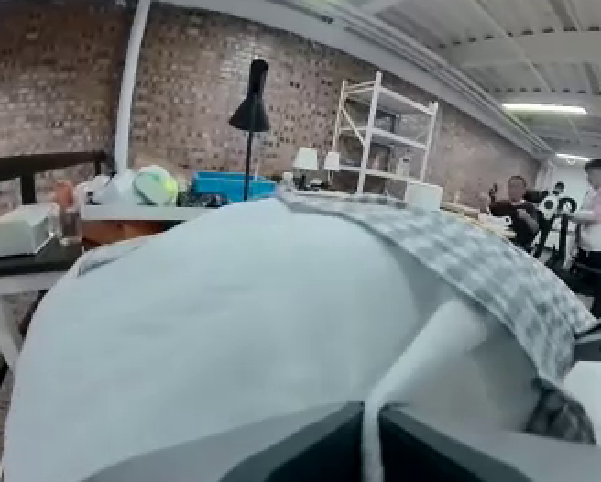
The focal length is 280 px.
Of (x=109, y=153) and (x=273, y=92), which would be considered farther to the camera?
(x=273, y=92)

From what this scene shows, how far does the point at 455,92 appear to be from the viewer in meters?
3.681

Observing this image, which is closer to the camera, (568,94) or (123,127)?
(123,127)

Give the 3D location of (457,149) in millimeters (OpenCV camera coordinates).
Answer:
(2560, -1608, 4094)

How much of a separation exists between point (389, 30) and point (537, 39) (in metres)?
1.675

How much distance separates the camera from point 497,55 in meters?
2.476

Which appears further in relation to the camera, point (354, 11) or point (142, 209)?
point (354, 11)

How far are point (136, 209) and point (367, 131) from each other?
97.22 inches

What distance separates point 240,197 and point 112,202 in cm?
49.7

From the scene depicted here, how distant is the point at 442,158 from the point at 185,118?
365.4 cm

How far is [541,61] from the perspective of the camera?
2.068 meters

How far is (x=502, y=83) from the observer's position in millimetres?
3455

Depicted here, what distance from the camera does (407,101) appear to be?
2714 mm

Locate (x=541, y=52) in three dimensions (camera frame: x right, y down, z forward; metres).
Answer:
(2.477, -2.186, 2.022)

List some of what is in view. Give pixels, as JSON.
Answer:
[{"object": "pillow", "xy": [222, 339]}]

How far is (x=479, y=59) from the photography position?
2704 millimetres

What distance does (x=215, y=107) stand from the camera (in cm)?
260.4

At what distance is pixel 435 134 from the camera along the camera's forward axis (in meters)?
3.819
